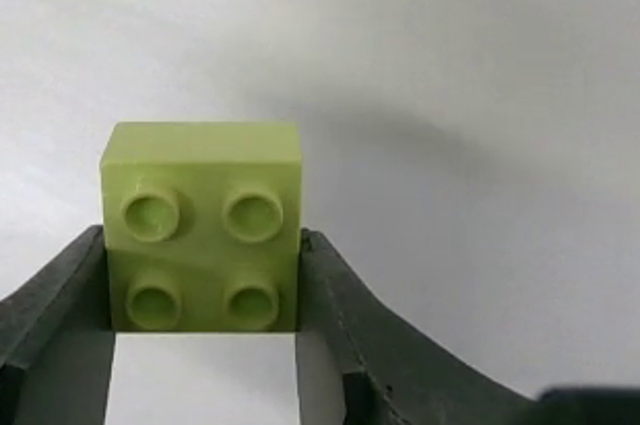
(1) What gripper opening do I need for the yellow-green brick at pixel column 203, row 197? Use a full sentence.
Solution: A gripper closing on the yellow-green brick at pixel column 203, row 197 needs an opening of about 1.2 in.
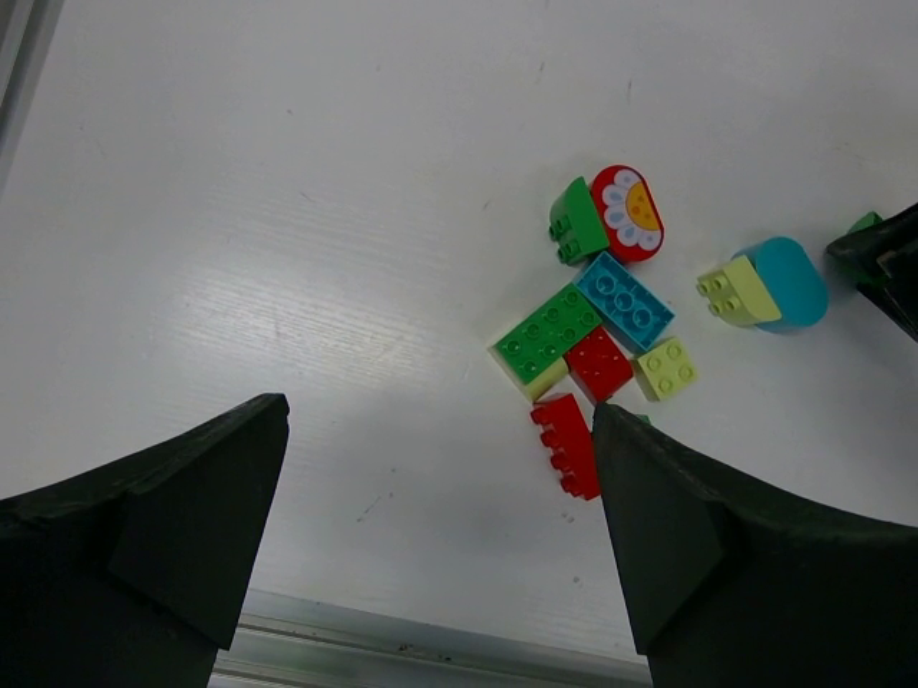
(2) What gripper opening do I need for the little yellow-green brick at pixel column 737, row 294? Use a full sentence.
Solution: A gripper closing on the little yellow-green brick at pixel column 737, row 294 needs an opening of about 1.5 in.
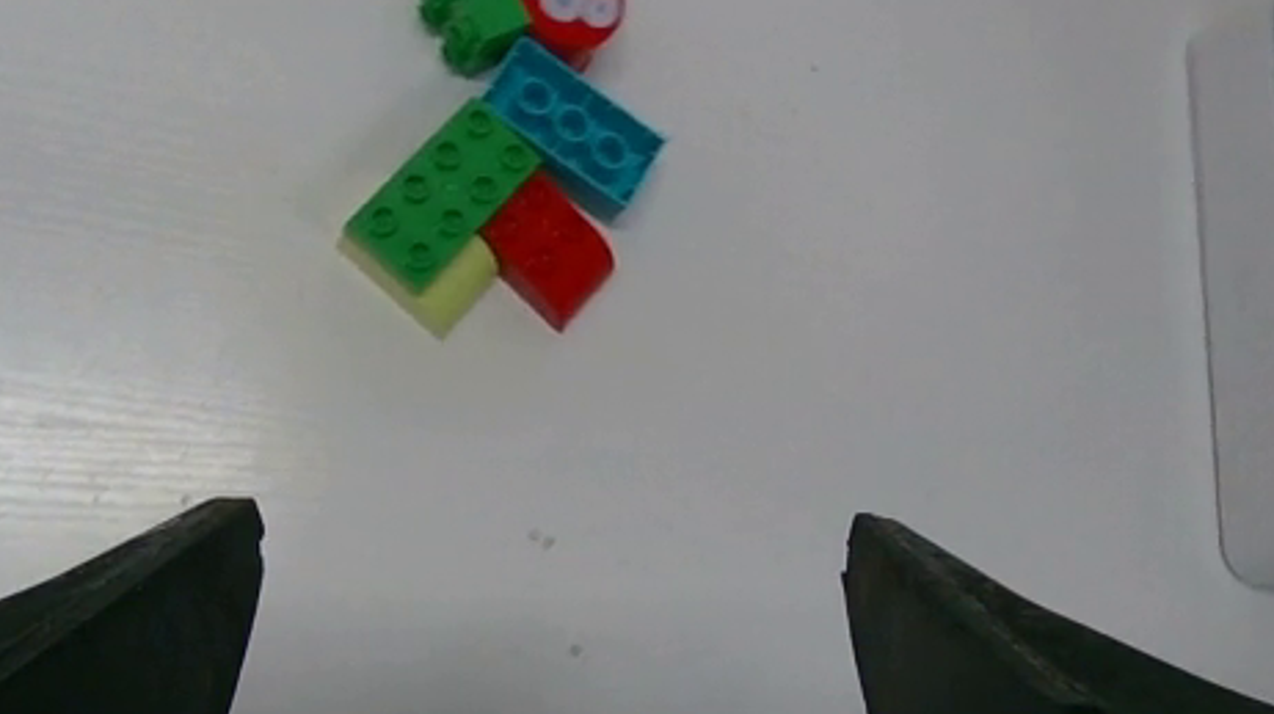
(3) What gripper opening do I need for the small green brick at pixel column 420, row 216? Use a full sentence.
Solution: A gripper closing on the small green brick at pixel column 420, row 216 needs an opening of about 1.2 in.
